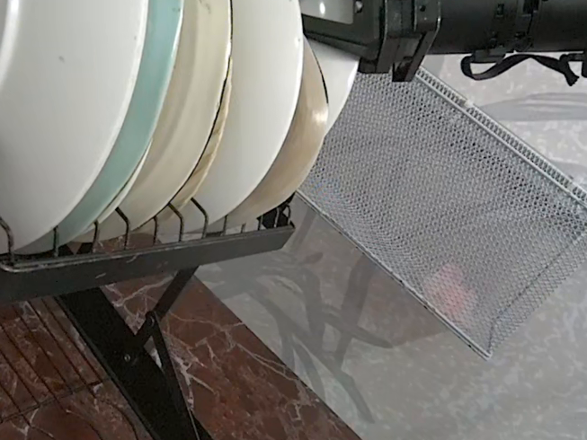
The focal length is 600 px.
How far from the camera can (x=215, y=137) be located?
0.298m

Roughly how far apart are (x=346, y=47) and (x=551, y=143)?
0.441m

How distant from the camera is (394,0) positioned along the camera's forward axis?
0.344m

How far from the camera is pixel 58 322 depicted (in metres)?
0.578

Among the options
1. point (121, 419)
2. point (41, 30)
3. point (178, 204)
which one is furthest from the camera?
point (121, 419)

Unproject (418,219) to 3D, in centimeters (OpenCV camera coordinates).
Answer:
(14.2, -0.3, 76.0)

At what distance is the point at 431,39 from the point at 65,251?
22.6cm

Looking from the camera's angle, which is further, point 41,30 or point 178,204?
point 178,204

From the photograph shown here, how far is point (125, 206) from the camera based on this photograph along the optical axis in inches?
10.41

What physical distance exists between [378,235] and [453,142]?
0.434 feet

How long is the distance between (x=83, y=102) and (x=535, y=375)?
27.45 inches

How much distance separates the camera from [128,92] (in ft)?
0.684

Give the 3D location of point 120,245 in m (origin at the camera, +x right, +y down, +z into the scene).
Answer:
(-0.091, 0.012, 0.303)

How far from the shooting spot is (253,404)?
693mm

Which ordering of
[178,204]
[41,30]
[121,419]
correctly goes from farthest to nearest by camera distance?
[121,419] → [178,204] → [41,30]

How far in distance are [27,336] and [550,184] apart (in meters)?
0.561

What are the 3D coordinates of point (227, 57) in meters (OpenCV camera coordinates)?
(-0.030, -0.067, 0.258)

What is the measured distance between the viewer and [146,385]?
20.59 inches

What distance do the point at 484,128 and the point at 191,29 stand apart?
537 millimetres

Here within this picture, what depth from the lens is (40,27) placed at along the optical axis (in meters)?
0.206

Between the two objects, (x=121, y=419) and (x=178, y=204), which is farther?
(x=121, y=419)

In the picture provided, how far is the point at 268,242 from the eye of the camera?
0.413m
